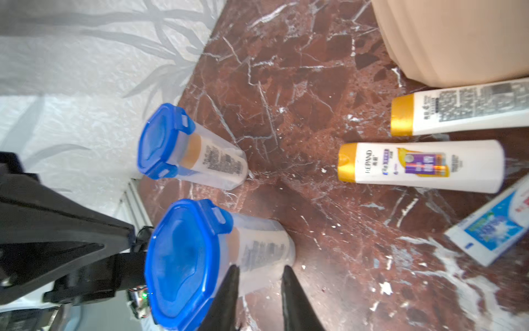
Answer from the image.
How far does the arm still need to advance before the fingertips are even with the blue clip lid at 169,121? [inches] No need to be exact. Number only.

6

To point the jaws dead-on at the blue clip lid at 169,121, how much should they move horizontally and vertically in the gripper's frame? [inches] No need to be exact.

4 to the left, 1 up

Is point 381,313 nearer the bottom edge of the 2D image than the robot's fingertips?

yes

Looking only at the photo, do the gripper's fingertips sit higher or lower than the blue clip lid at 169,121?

lower

